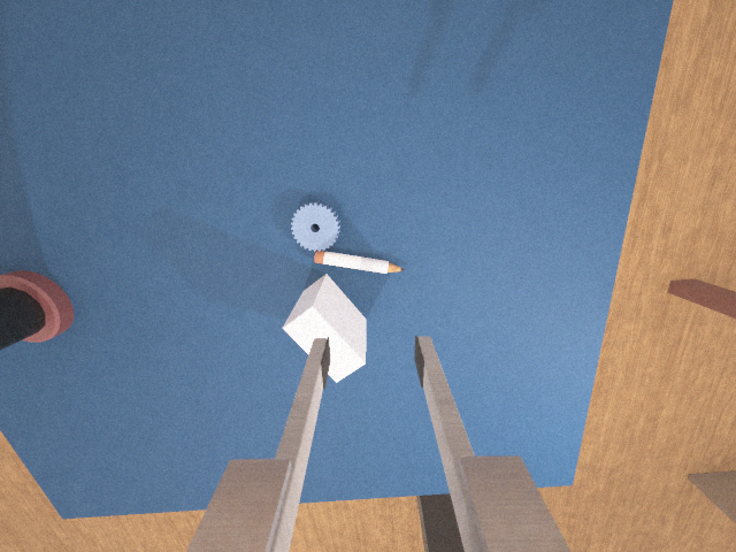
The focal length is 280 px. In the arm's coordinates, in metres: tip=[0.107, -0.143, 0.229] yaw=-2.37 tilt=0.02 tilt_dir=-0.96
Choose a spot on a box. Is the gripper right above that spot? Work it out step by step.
Box: at (330, 322)
Going straight down, the gripper lands at: (369, 251)
Gap right in the picture ~ -0.038 m
Gap up in the picture ~ -0.045 m
Picture right, in the arm's axes = (cos(yaw), sin(yaw)) = (cos(-2.37), sin(-2.37)) = (-0.717, -0.697)
Picture up, in the arm's axes = (-sin(yaw), cos(yaw)) = (0.697, -0.717)
Move = gap right * picture right + gap up * picture up = -0.038 * (-0.717, -0.697) + (-0.045) * (0.697, -0.717) = (-0.004, 0.059) m
Goal = tip + move = (0.107, -0.143) + (-0.004, 0.059) = (0.103, -0.084) m
Distance to move = sqrt((-0.004)**2 + 0.059**2) = 0.059 m
Lined up (within 0.02 m)? 0.059 >= 0.02, so no
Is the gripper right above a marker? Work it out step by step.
Marker: at (355, 262)
Going straight down, the gripper lands at: (369, 251)
Gap right in the picture ~ -0.015 m
Gap up in the picture ~ -0.009 m
Picture right, in the arm's axes = (cos(yaw), sin(yaw)) = (cos(-2.37), sin(-2.37)) = (-0.717, -0.697)
Picture up, in the arm's axes = (-sin(yaw), cos(yaw)) = (0.697, -0.717)
Move = gap right * picture right + gap up * picture up = -0.015 * (-0.717, -0.697) + (-0.009) * (0.697, -0.717) = (0.004, 0.017) m
Goal = tip + move = (0.107, -0.143) + (0.004, 0.017) = (0.111, -0.126) m
Distance to move = sqrt(0.004**2 + 0.017**2) = 0.017 m
Lined up (within 0.02 m)? 0.017 < 0.02, so yes
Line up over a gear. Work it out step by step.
Gear: at (308, 230)
Going straight down, the gripper lands at: (369, 251)
Gap right in the picture ~ -0.066 m
Gap up in the picture ~ 0.029 m
Picture right, in the arm's axes = (cos(yaw), sin(yaw)) = (cos(-2.37), sin(-2.37)) = (-0.717, -0.697)
Picture up, in the arm's axes = (-sin(yaw), cos(yaw)) = (0.697, -0.717)
Move = gap right * picture right + gap up * picture up = -0.066 * (-0.717, -0.697) + 0.029 * (0.697, -0.717) = (0.068, 0.025) m
Goal = tip + move = (0.107, -0.143) + (0.068, 0.025) = (0.175, -0.118) m
Distance to move = sqrt(0.068**2 + 0.025**2) = 0.072 m
Lined up before moving (within 0.02 m)? 0.072 >= 0.02, so no
